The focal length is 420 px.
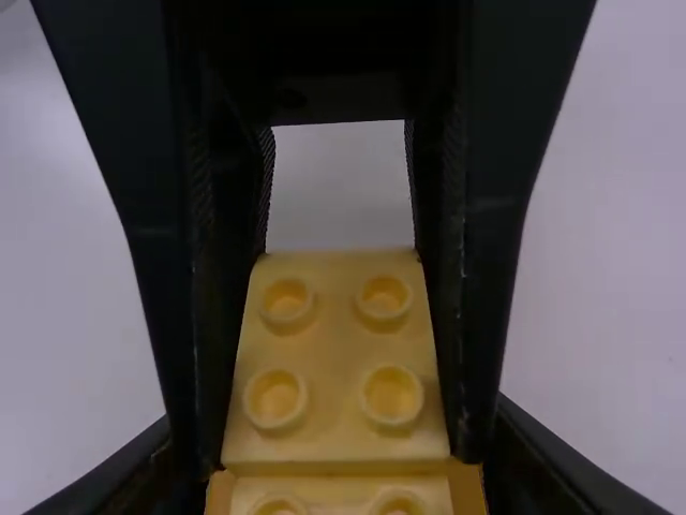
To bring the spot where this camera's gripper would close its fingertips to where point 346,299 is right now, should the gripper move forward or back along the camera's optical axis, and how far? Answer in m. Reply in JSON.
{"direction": "back", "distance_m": 0.023}

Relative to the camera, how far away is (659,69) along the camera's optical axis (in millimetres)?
213

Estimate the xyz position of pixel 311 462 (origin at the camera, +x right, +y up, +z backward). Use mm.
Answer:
(-5, -29, -60)

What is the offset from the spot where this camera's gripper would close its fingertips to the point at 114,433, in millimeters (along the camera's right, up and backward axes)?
(-60, -9, -12)

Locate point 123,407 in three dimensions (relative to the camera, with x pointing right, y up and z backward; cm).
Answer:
(-5.9, -3.8, -11.1)

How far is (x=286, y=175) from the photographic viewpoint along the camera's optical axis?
6.70 inches

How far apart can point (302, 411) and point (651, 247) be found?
0.445 feet

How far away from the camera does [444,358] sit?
62mm

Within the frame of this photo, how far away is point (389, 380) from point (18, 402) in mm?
109

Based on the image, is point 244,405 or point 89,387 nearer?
point 244,405

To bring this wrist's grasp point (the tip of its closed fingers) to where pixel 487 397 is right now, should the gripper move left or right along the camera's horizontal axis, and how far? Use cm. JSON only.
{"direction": "right", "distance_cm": 1.8}

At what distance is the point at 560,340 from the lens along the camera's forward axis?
0.12m

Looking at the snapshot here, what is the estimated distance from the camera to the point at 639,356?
4.50 inches

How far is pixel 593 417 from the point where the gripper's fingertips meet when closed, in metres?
0.06

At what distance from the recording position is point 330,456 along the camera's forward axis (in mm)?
60

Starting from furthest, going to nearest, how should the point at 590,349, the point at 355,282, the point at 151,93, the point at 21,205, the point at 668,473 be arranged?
the point at 21,205
the point at 590,349
the point at 668,473
the point at 355,282
the point at 151,93

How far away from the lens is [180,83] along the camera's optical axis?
4.9 cm

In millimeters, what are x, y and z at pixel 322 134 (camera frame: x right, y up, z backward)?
(-10, 57, -187)

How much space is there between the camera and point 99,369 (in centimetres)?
11.8

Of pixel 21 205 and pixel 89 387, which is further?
pixel 21 205

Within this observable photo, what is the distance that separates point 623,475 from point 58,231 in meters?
0.19

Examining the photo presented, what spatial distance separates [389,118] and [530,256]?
0.07 m

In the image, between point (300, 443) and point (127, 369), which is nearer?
point (300, 443)

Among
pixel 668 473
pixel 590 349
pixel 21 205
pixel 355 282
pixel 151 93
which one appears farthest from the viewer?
pixel 21 205

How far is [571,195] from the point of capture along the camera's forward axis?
15.6 cm

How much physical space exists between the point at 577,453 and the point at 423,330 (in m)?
0.03
